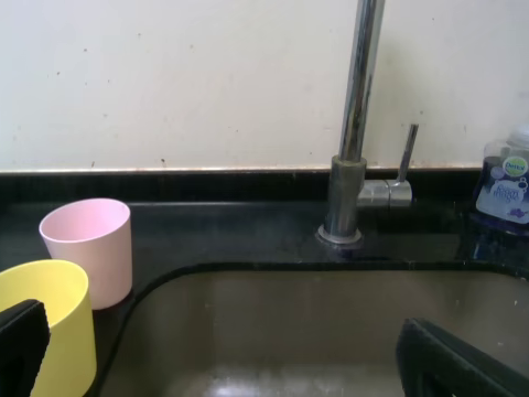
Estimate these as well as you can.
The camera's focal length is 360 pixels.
**Question:** Suppose the camera were aimed squarely at the faucet at column 354, row 192. Which way, right or left, should it pan to center the yellow cup at column 51, row 281?
**Answer:** left

**Question:** Suppose a person claims the faucet at column 354, row 192 is farther from the lens than the yellow cup at column 51, row 281. Is that person right or wrong?
**Answer:** right

**Question:** In a mirror-image copy of this photo, is the faucet at column 354, row 192 to the right or left of the yellow cup at column 51, row 281?
**Answer:** left

**Question:** Scanning the photo bottom row first and moving up, which gets encountered earlier, the faucet at column 354, row 192 or the yellow cup at column 51, row 281?
**Answer:** the yellow cup

**Question:** Which way does the pink cup at column 85, row 229 travel if it's shoved outward, away from the photo's middle, right or left?
**Answer:** left

